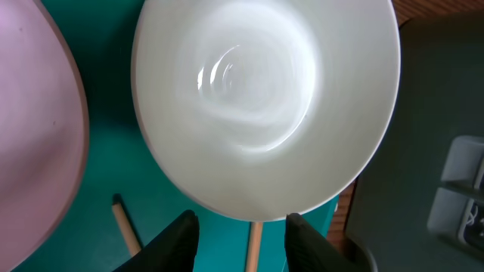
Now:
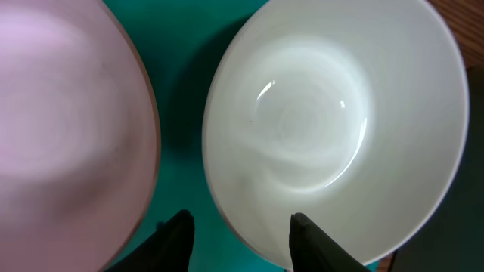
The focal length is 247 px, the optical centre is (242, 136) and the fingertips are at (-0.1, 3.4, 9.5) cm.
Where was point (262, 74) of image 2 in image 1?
[203, 34]
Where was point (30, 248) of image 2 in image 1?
out of view
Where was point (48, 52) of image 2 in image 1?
out of view
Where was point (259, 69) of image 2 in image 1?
[200, 29]
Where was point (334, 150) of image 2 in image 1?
[287, 106]
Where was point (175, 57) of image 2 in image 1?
[98, 30]
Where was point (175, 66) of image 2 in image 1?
[100, 38]
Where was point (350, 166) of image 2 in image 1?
[303, 121]
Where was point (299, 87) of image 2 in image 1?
[244, 45]
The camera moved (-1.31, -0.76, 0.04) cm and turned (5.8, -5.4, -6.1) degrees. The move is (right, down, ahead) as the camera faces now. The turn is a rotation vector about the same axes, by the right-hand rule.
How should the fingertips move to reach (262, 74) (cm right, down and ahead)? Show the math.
In image 1: (203, 34)
Lens distortion: small
With the camera's turn undone = (203, 34) rotated by (-5.8, 5.4, 6.1) degrees = (237, 61)
Parallax in x = 237 - 262 = -25 px
Pixels from centre = 237 - 242 = -5 px
Depth = (focal length · move right - pixels from centre · move ahead) / parallax = (247 · (-1.31) - (-5) · 0.04) / (-25) = (-323.57 - (-0.2)) / (-25) = -323.37 / (-25) = 12.9 cm
Right of the camera = (x - centre x) · depth / focal length = (262 - 242) · 12.9 / 247 = 1.0 cm
Down from the camera = (y - centre y) · depth / focal length = (74 - 136) · 12.9 / 247 = -3.2 cm
Offset = (right, down, depth) - fingertips = (1.0, -3.2, 12.9) - (-0.1, 3.4, 9.5) = (1.1, -6.6, 3.4) cm
Would closing now pinch that exact spot? no
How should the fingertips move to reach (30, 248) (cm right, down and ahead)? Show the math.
In image 1: out of view, so can't triangulate
Depth ≈ 10.1 cm
Right of the camera = (x - centre x) · depth / focal length = (30 - 242) · 10.1 / 247 = -8.7 cm
Down from the camera = (y - centre y) · depth / focal length = (248 - 136) · 10.1 / 247 = 4.6 cm
Offset = (right, down, depth) - fingertips = (-8.7, 4.6, 10.1) - (-0.1, 3.4, 9.5) = (-8.6, 1.2, 0.6) cm
Would closing now pinch that exact spot? no
